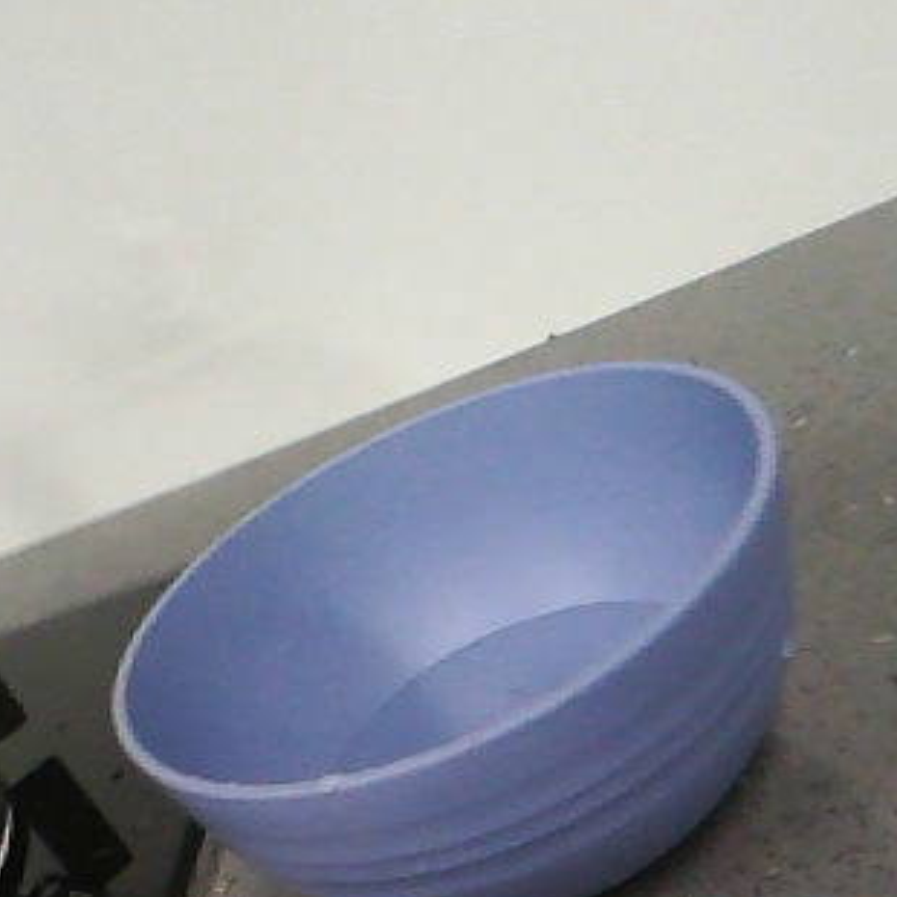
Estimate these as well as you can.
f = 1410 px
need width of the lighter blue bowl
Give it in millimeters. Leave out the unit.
118

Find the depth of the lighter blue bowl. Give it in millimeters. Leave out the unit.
363

